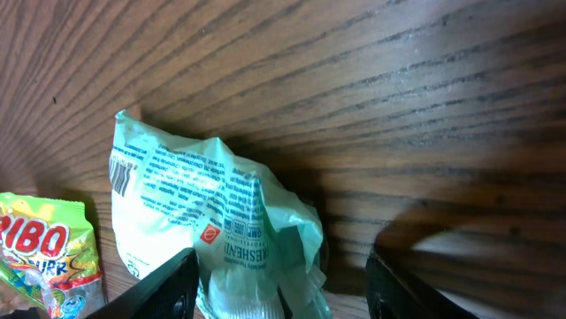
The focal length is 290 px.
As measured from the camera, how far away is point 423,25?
0.07m

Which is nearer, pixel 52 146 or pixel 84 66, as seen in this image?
pixel 84 66

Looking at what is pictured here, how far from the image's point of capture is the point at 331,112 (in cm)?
8.9

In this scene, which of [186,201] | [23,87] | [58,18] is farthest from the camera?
[23,87]

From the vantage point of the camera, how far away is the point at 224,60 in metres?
0.10

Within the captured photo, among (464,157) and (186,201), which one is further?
(186,201)

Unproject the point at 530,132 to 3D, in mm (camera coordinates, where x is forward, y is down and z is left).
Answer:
(64, -6, -56)

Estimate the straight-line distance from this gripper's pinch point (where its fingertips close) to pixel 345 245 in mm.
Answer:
24

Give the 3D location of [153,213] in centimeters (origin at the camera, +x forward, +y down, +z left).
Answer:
(10.3, 2.0, 4.6)

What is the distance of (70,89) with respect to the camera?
0.18 meters

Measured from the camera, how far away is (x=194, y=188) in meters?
0.10

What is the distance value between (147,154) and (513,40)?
11.2cm

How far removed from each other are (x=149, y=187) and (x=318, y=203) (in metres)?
0.06

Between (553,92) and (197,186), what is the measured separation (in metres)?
0.10

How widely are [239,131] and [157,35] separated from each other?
0.183 feet

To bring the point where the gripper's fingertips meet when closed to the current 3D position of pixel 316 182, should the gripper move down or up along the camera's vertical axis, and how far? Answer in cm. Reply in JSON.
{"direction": "up", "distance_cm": 2.7}

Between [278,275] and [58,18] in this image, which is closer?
[278,275]

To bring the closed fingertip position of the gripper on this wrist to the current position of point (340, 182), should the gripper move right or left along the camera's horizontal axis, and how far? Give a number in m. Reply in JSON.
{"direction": "right", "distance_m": 0.020}

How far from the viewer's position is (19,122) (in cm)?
25.2

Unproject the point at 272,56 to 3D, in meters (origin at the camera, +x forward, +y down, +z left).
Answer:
(0.094, -0.033, 0.003)

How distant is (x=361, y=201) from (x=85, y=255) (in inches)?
9.43

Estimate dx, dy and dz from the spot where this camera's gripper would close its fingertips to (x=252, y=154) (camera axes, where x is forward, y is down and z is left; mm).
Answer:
(17, -36, 11)

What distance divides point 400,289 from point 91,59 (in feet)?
0.59

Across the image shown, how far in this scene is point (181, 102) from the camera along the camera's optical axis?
0.12 metres

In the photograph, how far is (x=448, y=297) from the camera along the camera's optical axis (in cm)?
8.6

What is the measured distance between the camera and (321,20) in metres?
0.08

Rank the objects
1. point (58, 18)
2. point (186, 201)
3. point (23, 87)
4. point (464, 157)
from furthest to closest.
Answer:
1. point (23, 87)
2. point (58, 18)
3. point (186, 201)
4. point (464, 157)
